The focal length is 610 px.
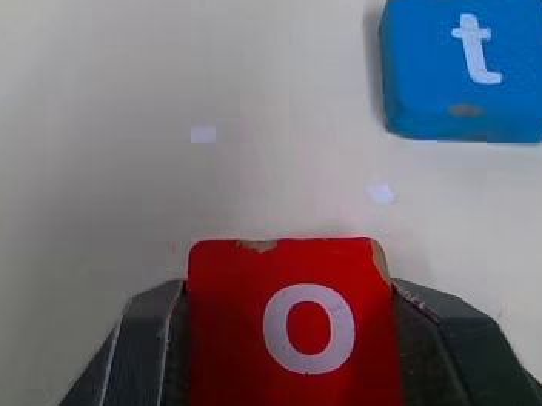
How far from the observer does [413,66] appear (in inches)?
5.02

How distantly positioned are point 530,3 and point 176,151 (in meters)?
0.079

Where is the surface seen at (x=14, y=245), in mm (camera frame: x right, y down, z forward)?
(-51, 8, 115)

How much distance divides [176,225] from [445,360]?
6.1cm

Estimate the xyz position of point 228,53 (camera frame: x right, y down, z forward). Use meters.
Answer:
(-0.010, -0.034, 0.143)

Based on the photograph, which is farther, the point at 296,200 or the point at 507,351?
the point at 296,200

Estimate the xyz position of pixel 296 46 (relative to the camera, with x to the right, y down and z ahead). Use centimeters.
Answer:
(0.5, -3.5, 14.5)

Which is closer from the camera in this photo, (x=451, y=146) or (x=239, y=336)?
(x=239, y=336)

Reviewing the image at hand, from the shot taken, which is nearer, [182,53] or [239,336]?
[239,336]

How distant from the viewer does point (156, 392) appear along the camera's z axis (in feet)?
0.218

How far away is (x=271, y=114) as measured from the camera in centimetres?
13.5

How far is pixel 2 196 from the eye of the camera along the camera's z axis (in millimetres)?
120

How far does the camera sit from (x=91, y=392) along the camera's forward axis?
67 mm

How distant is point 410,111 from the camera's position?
0.406 ft

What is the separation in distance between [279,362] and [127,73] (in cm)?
7.9

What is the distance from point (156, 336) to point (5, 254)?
0.054m

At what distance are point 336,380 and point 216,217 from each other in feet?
0.140

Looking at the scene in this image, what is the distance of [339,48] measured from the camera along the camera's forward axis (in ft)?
0.477

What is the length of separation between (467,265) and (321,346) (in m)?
0.039

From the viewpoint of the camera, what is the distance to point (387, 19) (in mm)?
135

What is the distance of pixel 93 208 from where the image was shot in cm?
12.0
